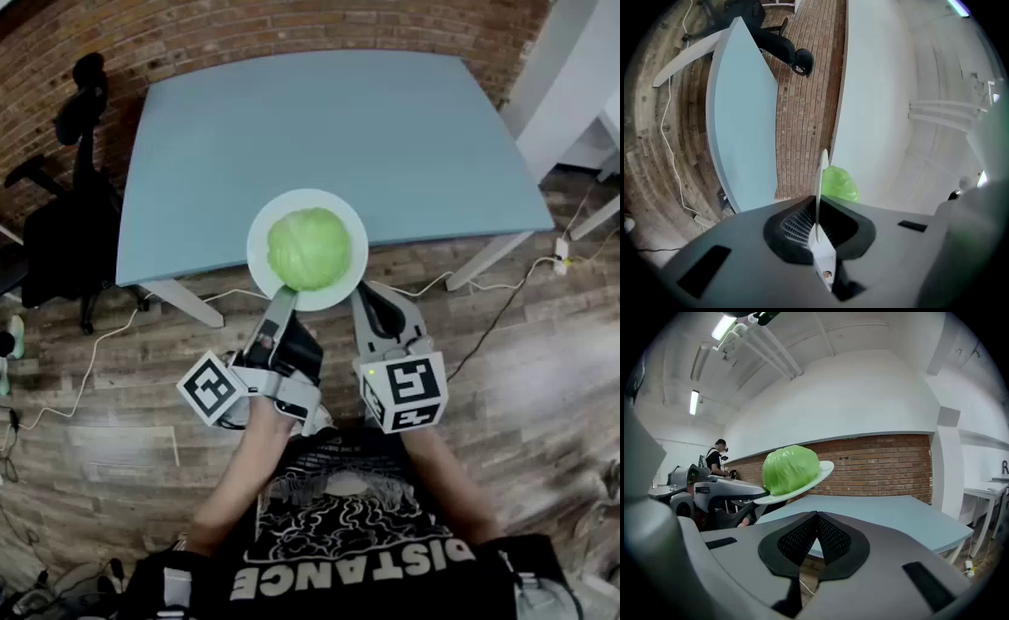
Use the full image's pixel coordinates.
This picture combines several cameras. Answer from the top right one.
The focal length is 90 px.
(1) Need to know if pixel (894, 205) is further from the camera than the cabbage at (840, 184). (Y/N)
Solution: Y.
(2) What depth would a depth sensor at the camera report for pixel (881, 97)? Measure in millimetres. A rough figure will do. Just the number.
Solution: 869
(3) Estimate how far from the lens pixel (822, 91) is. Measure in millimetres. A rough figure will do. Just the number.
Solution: 864
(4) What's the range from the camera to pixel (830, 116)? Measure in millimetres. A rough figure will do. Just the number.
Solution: 979
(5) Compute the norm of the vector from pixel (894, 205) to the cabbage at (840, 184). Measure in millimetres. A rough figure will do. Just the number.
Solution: 2457
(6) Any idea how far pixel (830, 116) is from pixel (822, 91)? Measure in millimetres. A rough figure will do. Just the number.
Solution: 280
